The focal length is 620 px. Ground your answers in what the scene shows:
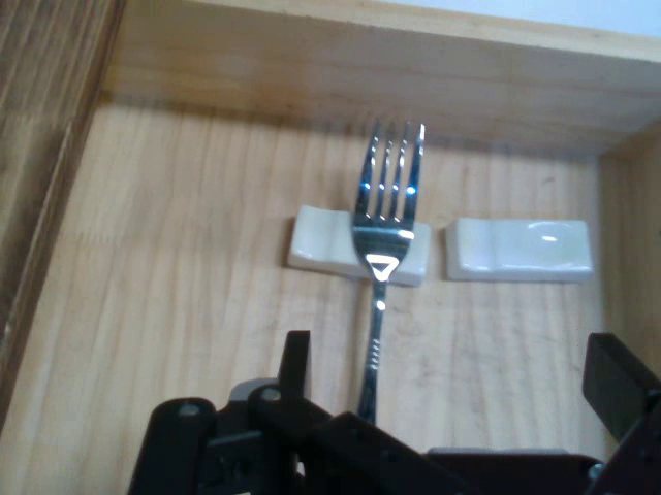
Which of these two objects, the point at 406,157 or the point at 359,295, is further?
the point at 406,157

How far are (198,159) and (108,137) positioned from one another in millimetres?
52

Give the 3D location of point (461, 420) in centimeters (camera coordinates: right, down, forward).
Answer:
(6.6, 8.8, 31.8)

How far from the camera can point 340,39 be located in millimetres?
303

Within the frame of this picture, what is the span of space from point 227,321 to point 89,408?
0.078m

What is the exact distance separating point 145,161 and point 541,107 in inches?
8.68

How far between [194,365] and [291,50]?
0.166 meters

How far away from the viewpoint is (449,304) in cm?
33.8

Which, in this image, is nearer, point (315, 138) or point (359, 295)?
point (359, 295)

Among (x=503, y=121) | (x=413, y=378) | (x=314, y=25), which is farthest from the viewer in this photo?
(x=503, y=121)

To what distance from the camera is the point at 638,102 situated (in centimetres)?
32.7

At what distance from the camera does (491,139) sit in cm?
37.1

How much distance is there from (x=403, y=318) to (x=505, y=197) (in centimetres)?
9.6

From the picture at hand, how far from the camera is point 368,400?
1.013 feet

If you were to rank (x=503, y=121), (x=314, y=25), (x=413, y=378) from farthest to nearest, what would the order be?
1. (x=503, y=121)
2. (x=413, y=378)
3. (x=314, y=25)

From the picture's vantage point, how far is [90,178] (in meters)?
0.348

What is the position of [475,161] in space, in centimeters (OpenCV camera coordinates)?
(8.5, -5.1, 37.0)

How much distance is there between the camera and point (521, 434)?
31.7 centimetres

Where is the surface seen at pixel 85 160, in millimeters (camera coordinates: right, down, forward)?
(-137, -48, 351)

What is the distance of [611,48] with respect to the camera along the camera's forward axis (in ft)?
0.982

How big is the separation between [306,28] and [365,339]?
0.520 feet

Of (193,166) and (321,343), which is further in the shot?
(193,166)

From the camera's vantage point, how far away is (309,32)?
0.987 feet
